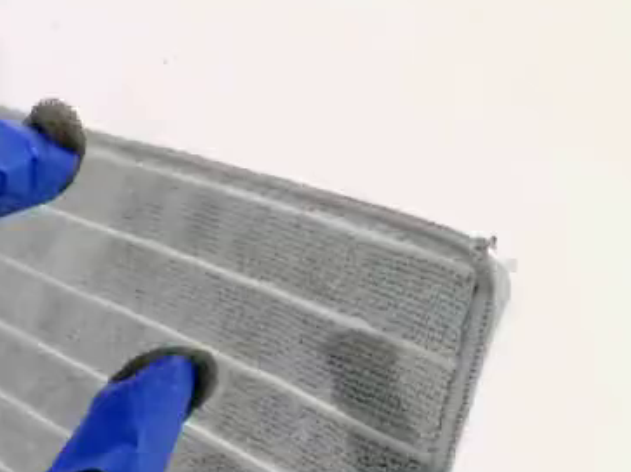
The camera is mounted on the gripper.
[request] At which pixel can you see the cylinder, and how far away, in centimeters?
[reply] No cylinder visible
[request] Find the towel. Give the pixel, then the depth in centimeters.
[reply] column 268, row 321, 24.0 centimetres
